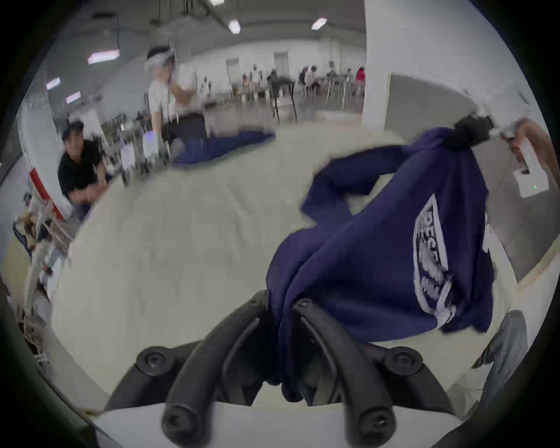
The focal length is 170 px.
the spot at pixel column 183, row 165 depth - 60.0 centimeters
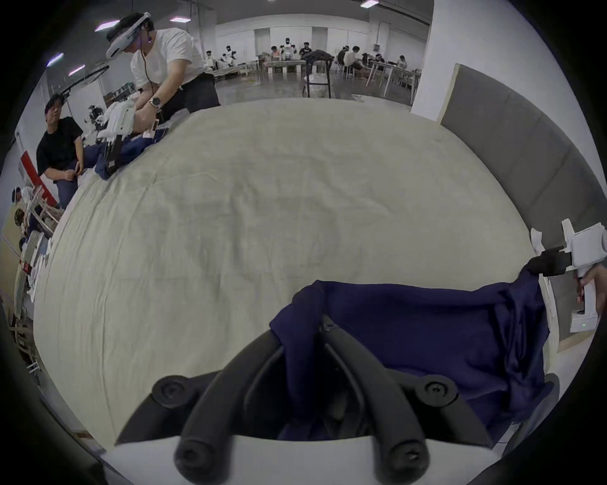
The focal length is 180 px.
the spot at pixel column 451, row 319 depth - 15.0 centimeters
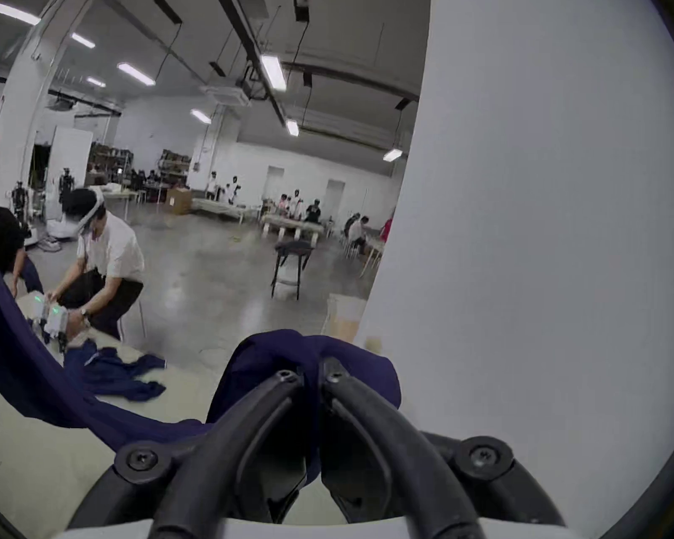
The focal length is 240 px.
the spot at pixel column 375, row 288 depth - 124.4 centimeters
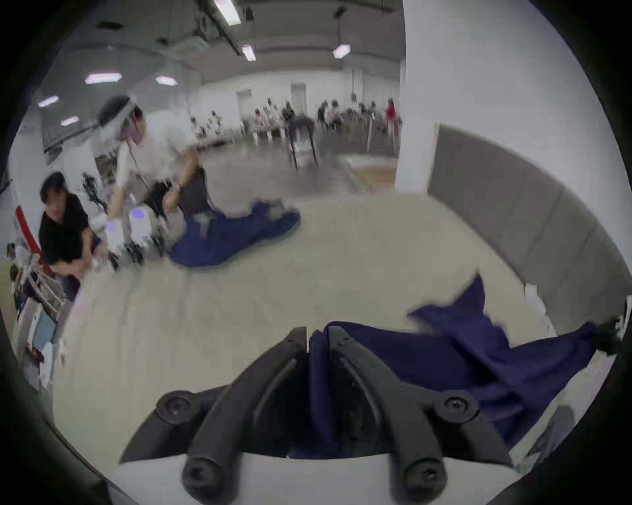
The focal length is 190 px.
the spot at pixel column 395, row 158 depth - 321.5 centimeters
